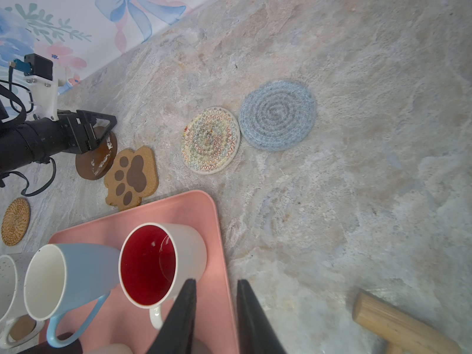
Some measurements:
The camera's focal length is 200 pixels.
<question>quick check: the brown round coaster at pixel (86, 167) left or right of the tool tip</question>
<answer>left</answer>
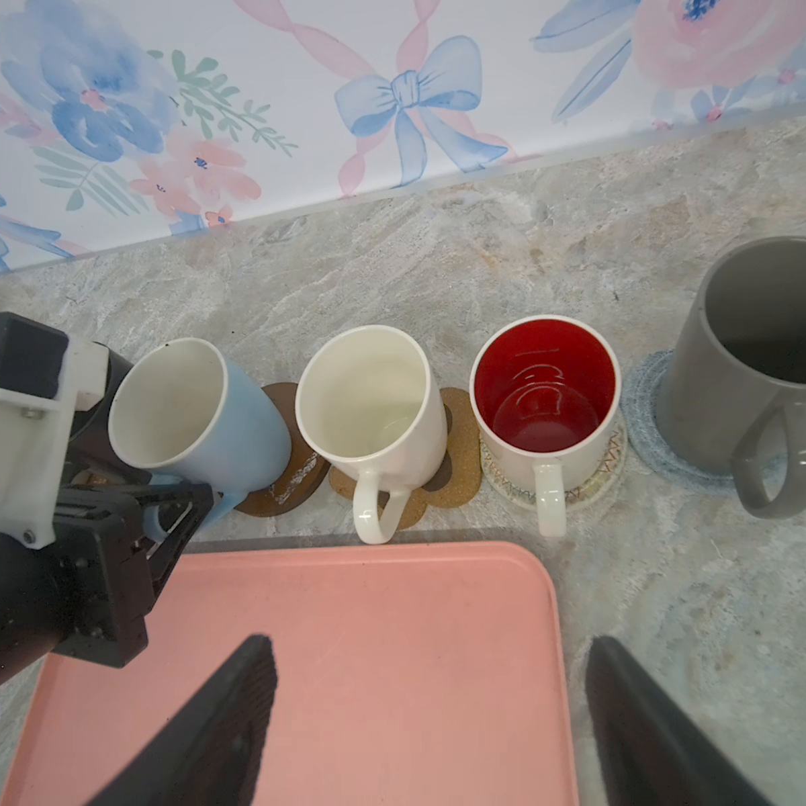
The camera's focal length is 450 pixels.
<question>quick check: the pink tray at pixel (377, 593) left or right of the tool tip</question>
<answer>left</answer>
